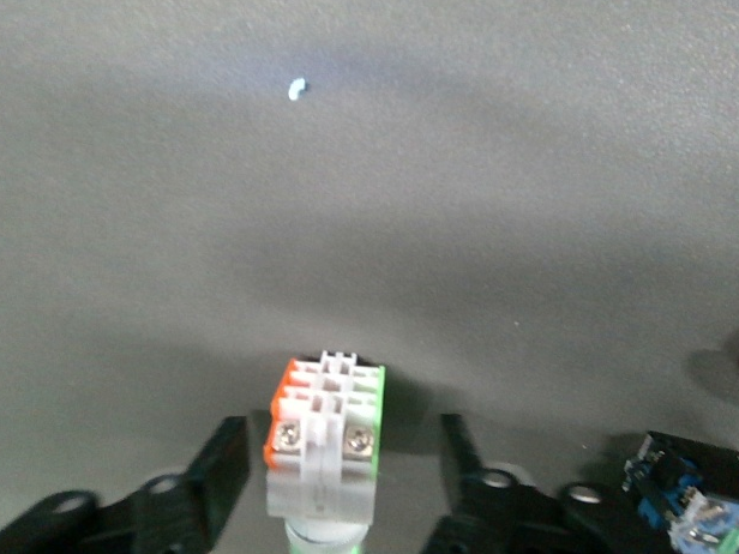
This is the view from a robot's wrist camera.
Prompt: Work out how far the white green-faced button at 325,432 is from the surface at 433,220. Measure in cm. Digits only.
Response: 6

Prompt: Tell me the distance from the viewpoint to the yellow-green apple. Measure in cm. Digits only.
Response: No yellow-green apple in view.

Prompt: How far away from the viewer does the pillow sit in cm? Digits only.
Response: Can't see any pillow.

